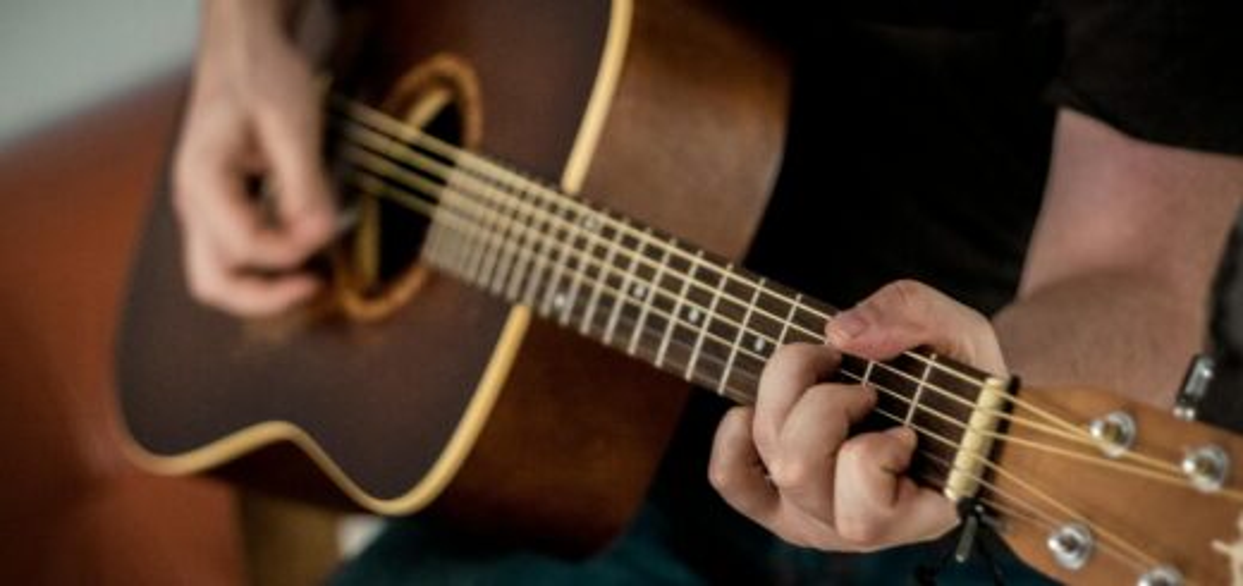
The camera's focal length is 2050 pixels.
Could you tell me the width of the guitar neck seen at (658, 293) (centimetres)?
Best guess: 5.3 cm.
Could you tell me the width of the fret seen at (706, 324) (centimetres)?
Best guess: 0.2 cm.
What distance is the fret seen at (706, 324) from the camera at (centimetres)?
80.9 cm from the camera.
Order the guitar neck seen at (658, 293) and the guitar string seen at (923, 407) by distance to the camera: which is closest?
The guitar string sits closer.
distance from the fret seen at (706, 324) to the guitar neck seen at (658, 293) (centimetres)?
Around 4.0 cm.
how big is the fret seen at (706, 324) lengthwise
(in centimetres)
I'd guess 4.8 cm.
